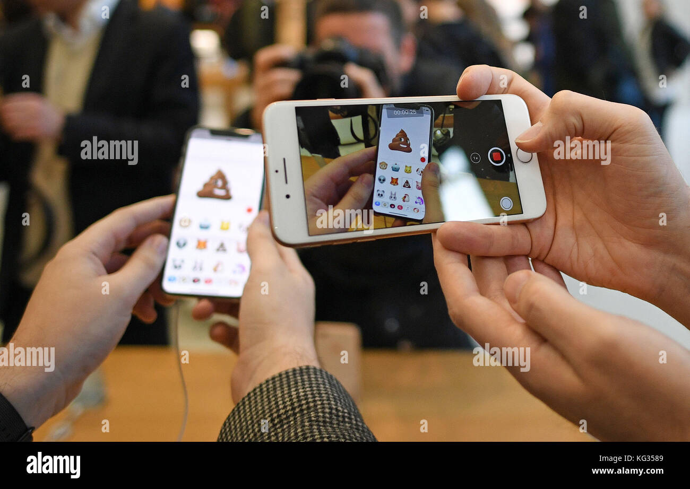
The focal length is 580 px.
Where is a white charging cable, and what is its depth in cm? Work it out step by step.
Position in the image: (180, 365)
Edge pixels: (174, 303), (181, 440)
Apparent span = √((181 − 174)² + (440 − 303)²) = 137 px
Real span ≈ 10.3 cm
Distance from the camera = focal length × real span ÷ apparent span = 580 × 10.3 ÷ 137 = 43.6 cm
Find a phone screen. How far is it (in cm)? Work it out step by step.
Position in the image: (404, 164)
Edge pixels: (303, 166), (512, 162)
Apparent span = √((512 − 303)² + (166 − 162)²) = 209 px
Real span ≈ 12.0 cm
Distance from the camera = focal length × real span ÷ apparent span = 580 × 12.0 ÷ 209 = 33.3 cm
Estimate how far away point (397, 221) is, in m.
0.330
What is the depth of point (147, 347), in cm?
51.1
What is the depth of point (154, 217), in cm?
39.4
